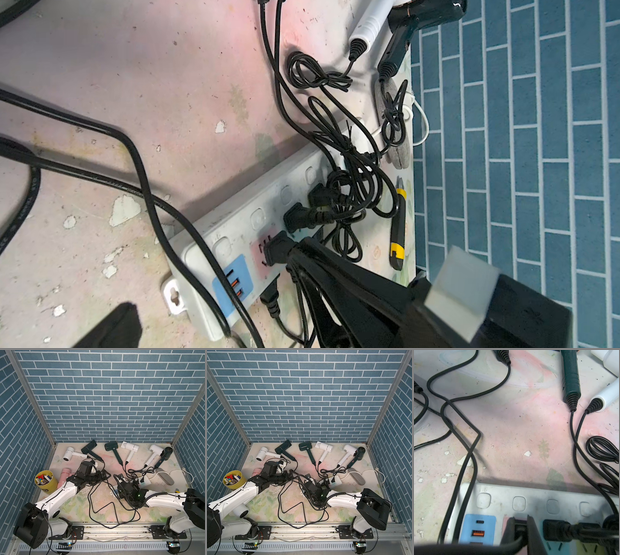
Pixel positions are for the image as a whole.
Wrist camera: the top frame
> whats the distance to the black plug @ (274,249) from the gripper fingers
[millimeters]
About 159 mm from the black plug @ (274,249).
